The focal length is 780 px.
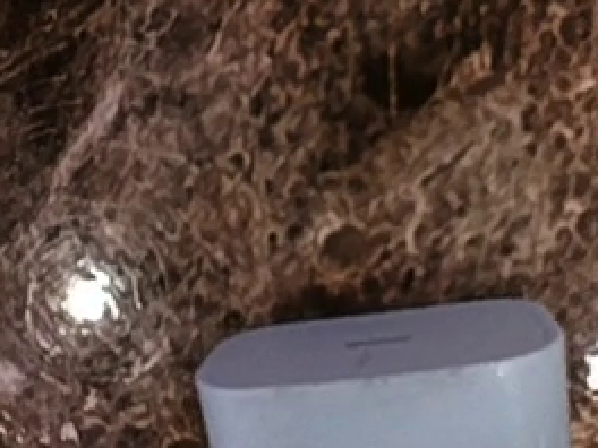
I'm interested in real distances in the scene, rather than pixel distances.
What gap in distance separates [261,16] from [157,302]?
0.043 metres

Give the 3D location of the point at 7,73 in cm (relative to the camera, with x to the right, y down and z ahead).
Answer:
(-4.4, -2.1, 10.9)

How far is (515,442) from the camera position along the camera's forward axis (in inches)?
3.11

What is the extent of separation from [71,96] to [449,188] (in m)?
0.055

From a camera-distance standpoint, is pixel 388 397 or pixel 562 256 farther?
pixel 562 256

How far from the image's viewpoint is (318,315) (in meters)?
0.107

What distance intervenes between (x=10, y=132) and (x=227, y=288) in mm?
40

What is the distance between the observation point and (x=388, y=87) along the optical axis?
10.2cm

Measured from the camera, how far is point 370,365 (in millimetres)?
85

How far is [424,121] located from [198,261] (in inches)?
1.45

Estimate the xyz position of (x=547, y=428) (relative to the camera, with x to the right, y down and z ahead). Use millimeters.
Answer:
(26, 23, 80)

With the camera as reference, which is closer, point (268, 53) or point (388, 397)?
point (388, 397)

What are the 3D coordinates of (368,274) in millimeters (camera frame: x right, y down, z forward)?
(9, 7, 106)

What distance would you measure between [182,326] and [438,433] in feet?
0.145

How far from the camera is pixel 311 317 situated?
0.108 meters

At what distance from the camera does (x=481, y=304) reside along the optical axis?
0.331 feet

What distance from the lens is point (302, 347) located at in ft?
0.309

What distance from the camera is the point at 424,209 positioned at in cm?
10.4

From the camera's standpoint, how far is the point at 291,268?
107 mm

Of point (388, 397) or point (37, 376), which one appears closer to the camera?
point (388, 397)

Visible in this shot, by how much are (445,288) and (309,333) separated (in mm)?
20
